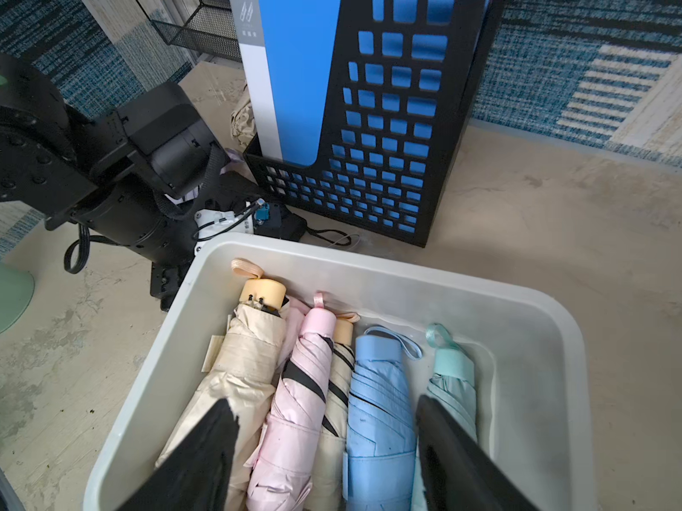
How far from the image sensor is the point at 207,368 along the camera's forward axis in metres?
0.256

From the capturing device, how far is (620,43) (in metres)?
0.350

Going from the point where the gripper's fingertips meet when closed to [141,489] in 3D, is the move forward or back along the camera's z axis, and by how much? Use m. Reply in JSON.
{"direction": "back", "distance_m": 0.037}

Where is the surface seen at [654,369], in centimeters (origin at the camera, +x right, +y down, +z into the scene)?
(30.9, 10.5, 30.4)

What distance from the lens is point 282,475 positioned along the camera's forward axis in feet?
0.694

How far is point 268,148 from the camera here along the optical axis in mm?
386

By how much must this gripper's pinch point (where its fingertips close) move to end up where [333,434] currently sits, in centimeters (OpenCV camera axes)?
(-0.3, 10.3, 17.0)

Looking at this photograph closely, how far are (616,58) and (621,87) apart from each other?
38mm

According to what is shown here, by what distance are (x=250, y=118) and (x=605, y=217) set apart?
50.2 cm

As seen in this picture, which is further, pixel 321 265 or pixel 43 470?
pixel 43 470

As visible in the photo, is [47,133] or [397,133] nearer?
[47,133]

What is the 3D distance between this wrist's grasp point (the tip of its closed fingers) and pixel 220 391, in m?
0.173

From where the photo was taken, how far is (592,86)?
393 mm

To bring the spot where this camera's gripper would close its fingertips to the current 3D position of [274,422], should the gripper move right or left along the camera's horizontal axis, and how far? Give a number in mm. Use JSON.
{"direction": "left", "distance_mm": 50}

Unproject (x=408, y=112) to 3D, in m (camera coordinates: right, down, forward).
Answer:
(0.054, -0.108, 0.235)

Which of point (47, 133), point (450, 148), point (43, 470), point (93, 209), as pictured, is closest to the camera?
point (47, 133)

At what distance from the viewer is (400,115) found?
24.0 centimetres

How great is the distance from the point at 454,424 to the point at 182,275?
0.303 metres

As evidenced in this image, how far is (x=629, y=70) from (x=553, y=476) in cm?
43.8

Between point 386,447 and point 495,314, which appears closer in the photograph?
point 495,314

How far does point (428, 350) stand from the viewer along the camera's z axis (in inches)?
12.88

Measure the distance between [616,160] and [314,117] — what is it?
414 millimetres

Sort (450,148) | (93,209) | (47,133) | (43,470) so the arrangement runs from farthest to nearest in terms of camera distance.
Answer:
(43,470) → (450,148) → (93,209) → (47,133)

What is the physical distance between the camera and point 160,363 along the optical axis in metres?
0.217

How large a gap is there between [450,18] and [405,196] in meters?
0.165

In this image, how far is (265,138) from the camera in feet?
1.232

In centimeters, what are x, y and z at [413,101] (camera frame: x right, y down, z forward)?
(5.6, -11.1, 22.6)
